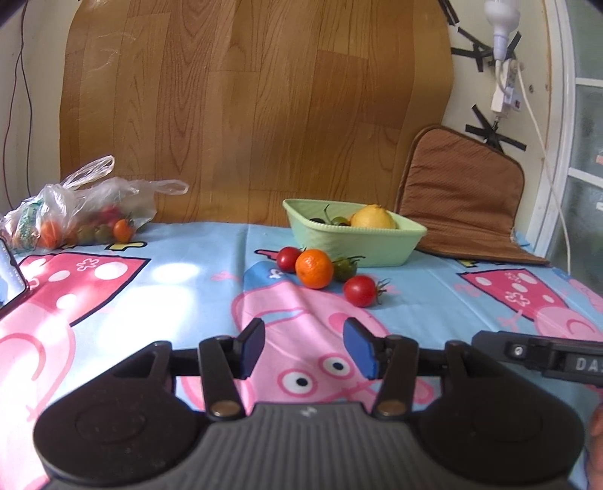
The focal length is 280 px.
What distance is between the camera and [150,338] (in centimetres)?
17.7

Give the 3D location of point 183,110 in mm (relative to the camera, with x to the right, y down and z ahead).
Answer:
(-215, -254, 399)

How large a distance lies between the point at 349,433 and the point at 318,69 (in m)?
0.49

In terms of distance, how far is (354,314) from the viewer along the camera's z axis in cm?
24.5

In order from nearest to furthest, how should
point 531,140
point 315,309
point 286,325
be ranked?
1. point 286,325
2. point 315,309
3. point 531,140

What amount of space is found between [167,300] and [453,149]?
56.1cm

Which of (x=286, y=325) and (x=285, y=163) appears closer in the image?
(x=286, y=325)

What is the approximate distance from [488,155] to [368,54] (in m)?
0.34

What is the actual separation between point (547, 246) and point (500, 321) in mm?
573

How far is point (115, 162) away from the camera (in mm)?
412

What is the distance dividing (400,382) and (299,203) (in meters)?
0.40

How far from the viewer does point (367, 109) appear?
437 millimetres

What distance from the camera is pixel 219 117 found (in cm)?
41.5

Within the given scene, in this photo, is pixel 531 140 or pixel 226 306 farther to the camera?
pixel 531 140

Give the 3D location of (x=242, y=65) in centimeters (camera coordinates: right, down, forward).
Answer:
(-11.0, -32.2, 37.6)

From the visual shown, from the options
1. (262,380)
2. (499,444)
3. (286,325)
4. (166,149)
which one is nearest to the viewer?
(499,444)

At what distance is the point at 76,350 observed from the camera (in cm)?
14.3

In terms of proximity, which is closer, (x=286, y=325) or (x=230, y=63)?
(x=286, y=325)

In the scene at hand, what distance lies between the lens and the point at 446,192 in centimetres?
52.5

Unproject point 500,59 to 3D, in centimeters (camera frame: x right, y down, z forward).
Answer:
(37.4, -38.8, 34.2)

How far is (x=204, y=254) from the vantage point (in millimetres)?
319

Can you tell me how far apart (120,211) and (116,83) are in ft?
0.86

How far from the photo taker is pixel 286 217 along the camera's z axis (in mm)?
493
